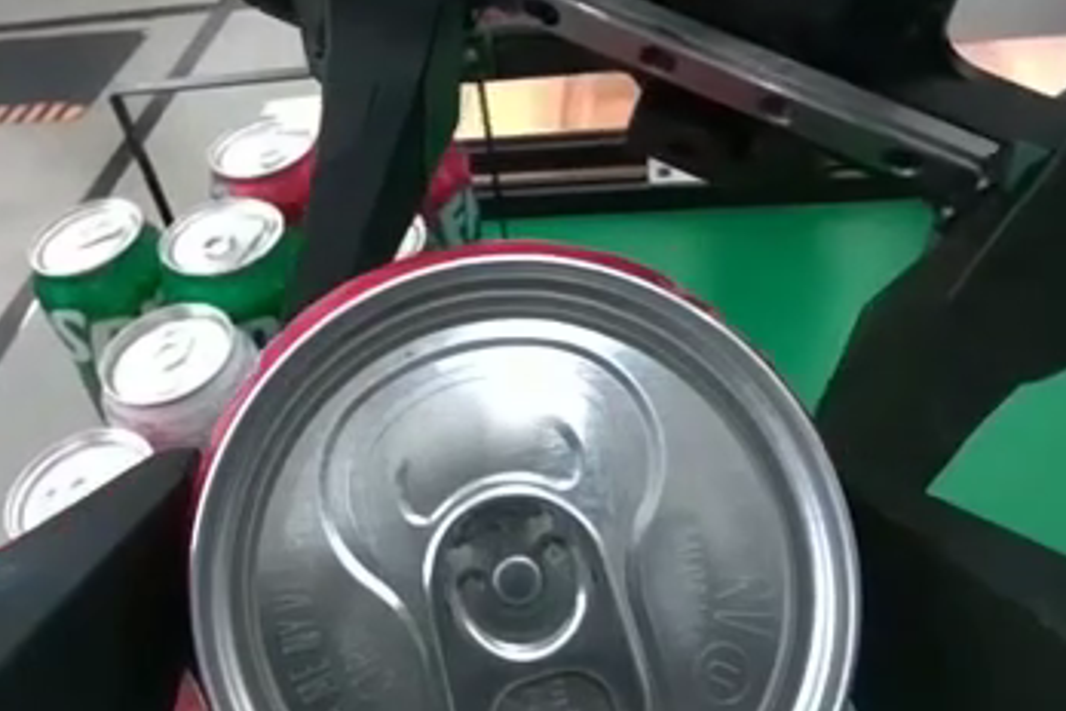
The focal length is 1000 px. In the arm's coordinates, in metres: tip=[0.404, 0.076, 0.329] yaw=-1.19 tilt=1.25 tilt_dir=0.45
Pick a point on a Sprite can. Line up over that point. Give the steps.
Sprite can: pixel (228, 240)
Going straight down, the gripper lands at: (507, 494)
Offset right in the picture ≈ -0.122 m
Offset up in the picture ≈ 0.286 m
Picture right, in the arm's axes = (cos(yaw), sin(yaw)) = (cos(-1.19), sin(-1.19)) = (0.372, -0.928)
Picture up, in the arm's axes = (-sin(yaw), cos(yaw)) = (0.928, 0.372)
Move = offset right × picture right + offset up × picture up = -0.122 × (0.372, -0.928) + 0.286 × (0.928, 0.372) = (0.220, 0.220) m
New position = tip + move = (0.404, 0.076) + (0.220, 0.220) = (0.624, 0.296) m
Length of the move = √(0.220² + 0.220²) = 0.311 m
Lined up before moving (within 0.02 m)? 0.311 ≥ 0.02, so no
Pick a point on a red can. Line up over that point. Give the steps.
Red can: pixel (261, 154)
Going straight down, the gripper lands at: (507, 494)
Offset right in the picture ≈ -0.115 m
Offset up in the picture ≈ 0.353 m
Picture right, in the arm's axes = (cos(yaw), sin(yaw)) = (cos(-1.19), sin(-1.19)) = (0.372, -0.928)
Picture up, in the arm's axes = (-sin(yaw), cos(yaw)) = (0.928, 0.372)
Move = offset right × picture right + offset up × picture up = -0.115 × (0.372, -0.928) + 0.353 × (0.928, 0.372) = (0.285, 0.238) m
New position = tip + move = (0.404, 0.076) + (0.285, 0.238) = (0.689, 0.314) m
Length of the move = √(0.285² + 0.238²) = 0.371 m
Lined up before moving (within 0.02 m)? 0.371 ≥ 0.02, so no
